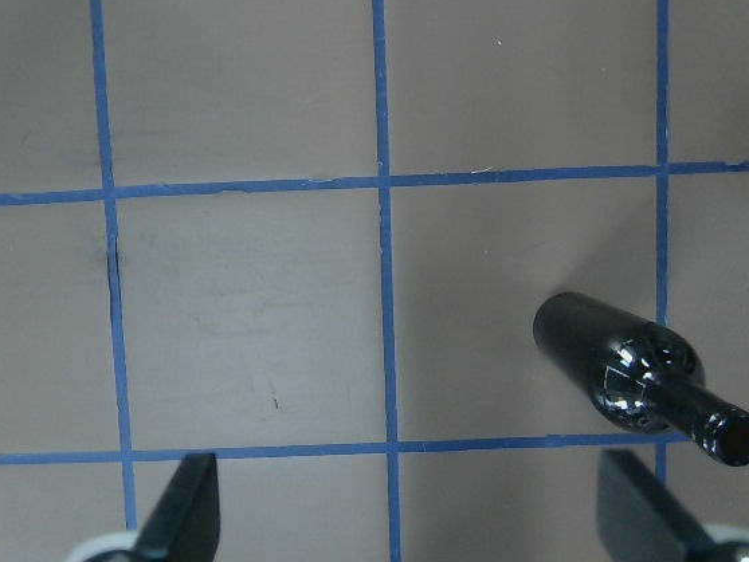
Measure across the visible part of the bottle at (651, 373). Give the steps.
Actual size ≈ 6.8 cm
Opposite edges: (630, 429), (669, 330)
Size in pixels = √((669 - 630)² + (429 - 330)²) = 106 px
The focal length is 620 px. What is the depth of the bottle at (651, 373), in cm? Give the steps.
Distance from the camera = focal length · actual size / size in pixels = 620 · 6.8 / 106 = 39.8 cm
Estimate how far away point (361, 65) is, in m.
0.534
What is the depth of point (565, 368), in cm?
45.3
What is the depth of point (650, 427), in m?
0.381
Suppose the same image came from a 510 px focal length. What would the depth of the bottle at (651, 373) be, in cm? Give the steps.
Distance from the camera = focal length · actual size / size in pixels = 510 · 6.8 / 106 = 32.7 cm
